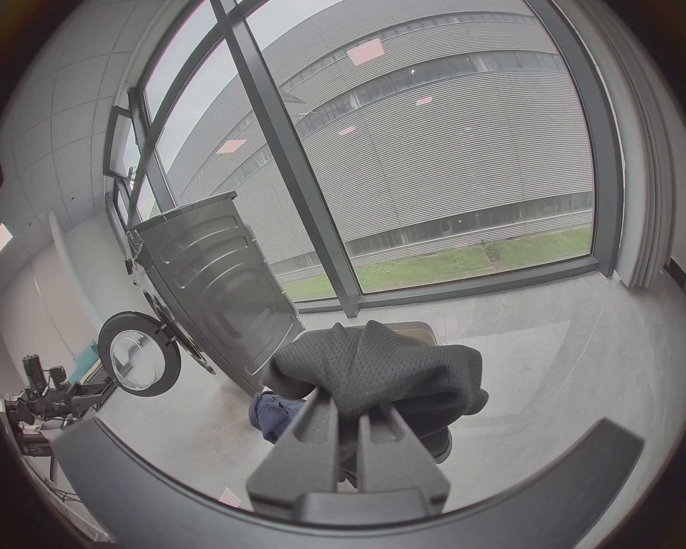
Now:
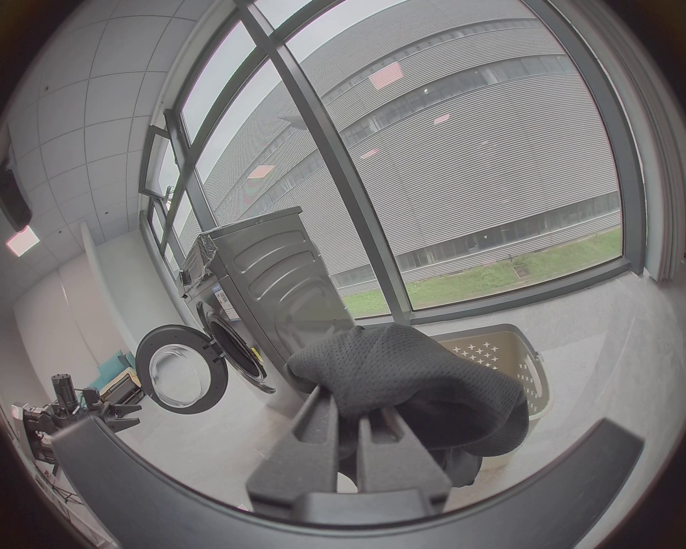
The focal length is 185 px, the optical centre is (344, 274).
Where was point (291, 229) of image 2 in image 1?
[223, 215]
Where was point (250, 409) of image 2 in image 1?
[207, 391]
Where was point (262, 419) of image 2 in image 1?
[217, 399]
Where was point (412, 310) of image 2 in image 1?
[361, 293]
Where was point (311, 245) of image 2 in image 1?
[246, 230]
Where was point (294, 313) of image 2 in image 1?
[223, 299]
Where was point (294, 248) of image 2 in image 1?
[225, 234]
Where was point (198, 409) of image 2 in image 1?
[156, 391]
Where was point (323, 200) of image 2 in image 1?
[271, 182]
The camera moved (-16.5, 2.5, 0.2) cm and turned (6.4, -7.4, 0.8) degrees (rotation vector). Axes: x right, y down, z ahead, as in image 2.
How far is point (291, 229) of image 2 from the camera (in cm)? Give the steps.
Match in image 1: (223, 215)
Lens distortion: too large to triangulate
Estimated depth ≈ 64.0 cm
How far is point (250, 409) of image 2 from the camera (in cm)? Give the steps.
Match in image 1: (207, 391)
Lens distortion: too large to triangulate
Estimated depth ≈ 90.7 cm
